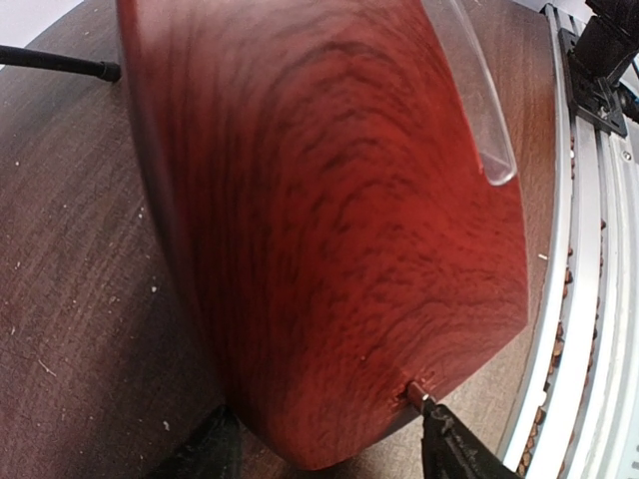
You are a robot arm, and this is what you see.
Q1. As seen in the photo, which lies farther from the camera: the metal rail located at (588, 249) or the point at (58, 330)?
A1. the metal rail located at (588, 249)

Q2. How much farther off is the point at (464, 65) than the point at (416, 409)?
A2. 157mm

Q3. What's the depth of the point at (353, 339) in this frame?
A3. 71mm

Q4. Is the point at (373, 348) nearer the camera than the point at (183, 338), or is it the reverse?
A4. the point at (373, 348)

